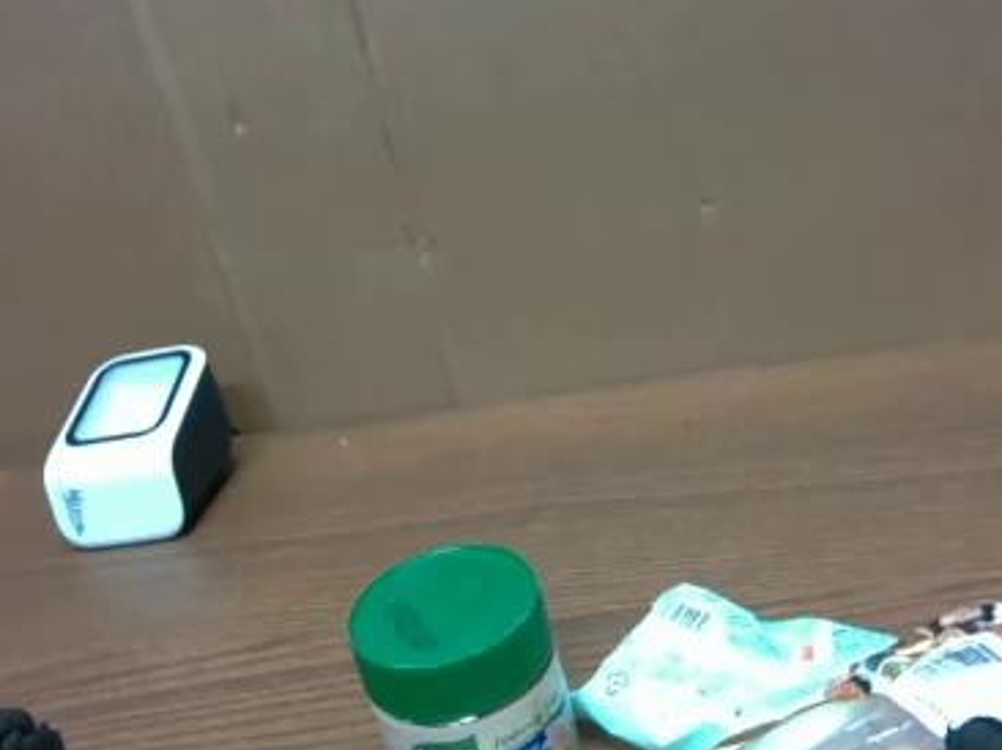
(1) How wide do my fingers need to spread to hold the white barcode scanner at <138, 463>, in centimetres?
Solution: About 11.8 cm.
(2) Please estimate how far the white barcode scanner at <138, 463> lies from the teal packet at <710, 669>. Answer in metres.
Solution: ~0.377 m
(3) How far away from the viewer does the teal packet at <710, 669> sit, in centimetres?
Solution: Close to 32.9 cm.
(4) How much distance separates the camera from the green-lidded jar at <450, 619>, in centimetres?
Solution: 28.5 cm, roughly.
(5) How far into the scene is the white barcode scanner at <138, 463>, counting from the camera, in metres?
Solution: It's roughly 0.542 m from the lens.
